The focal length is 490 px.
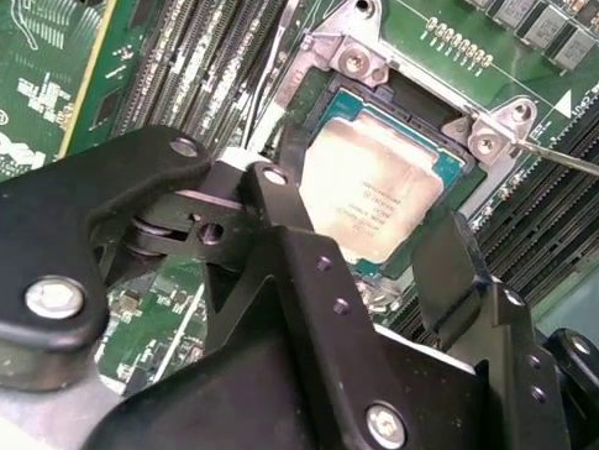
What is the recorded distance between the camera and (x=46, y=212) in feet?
0.24

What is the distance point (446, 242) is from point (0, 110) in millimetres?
145

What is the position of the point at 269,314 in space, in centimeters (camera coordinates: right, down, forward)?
(-0.5, 1.5, 8.4)

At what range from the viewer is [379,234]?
6.35 inches

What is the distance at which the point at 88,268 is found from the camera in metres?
0.07

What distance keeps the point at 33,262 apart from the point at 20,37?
113 mm

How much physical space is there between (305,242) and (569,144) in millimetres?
101

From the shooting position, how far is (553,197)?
6.14 inches

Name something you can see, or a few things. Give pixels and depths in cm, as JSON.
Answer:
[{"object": "metal-framed socket", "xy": [351, 59], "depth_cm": 13.5}]

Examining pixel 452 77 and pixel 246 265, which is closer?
pixel 246 265

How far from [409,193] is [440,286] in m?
0.03

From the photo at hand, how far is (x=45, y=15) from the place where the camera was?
14.3 centimetres

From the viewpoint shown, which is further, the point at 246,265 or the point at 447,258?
the point at 447,258

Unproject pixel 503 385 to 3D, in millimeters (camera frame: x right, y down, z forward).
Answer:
(35, 27, 82)

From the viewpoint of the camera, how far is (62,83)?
0.504 feet

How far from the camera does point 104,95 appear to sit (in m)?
0.13

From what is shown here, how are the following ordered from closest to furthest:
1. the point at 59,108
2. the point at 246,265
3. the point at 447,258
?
the point at 246,265 → the point at 447,258 → the point at 59,108

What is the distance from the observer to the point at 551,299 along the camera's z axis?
0.578 feet
